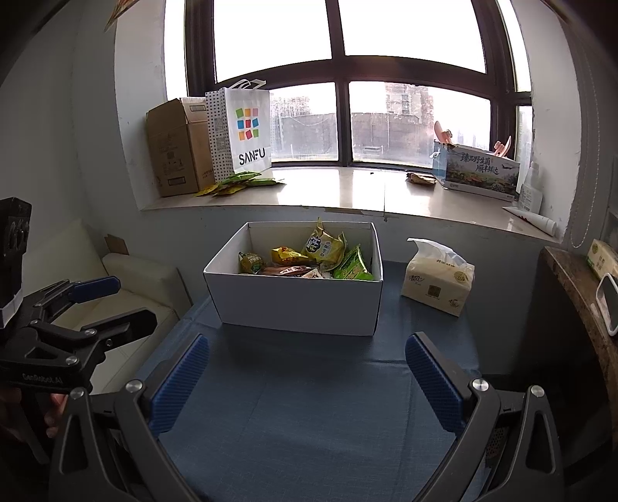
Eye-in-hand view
Pixel column 337, row 444 has a depth from the camera of 9.4 inches.
Of pixel column 498, row 275 and the white box at pixel column 297, row 304, the one nearer the lens is the white box at pixel column 297, row 304.
Along the camera's viewing axis, the windowsill at pixel column 347, row 193 is 25.2 inches out.
The camera is separated from pixel column 238, row 205 by 24.7 inches.
